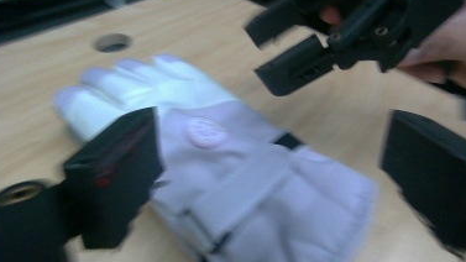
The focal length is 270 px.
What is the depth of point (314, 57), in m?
0.14
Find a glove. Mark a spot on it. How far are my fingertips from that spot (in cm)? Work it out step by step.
Where the fingertips would meet: at (268, 131), depth ~ 11.4 cm
Glove: at (257, 200), depth ~ 15.5 cm
Forward = object depth - fingertip depth = 15.5 - 11.4 = 4.1 cm
Right of the fingertips ~ -0.3 cm
Down from the fingertips ~ 4.3 cm
Distance = sqrt(forward**2 + right**2 + down**2) = sqrt(4.1**2 + (-0.3)**2 + 4.3**2) = 5.9 cm
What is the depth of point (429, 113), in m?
0.33
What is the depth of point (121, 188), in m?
0.07
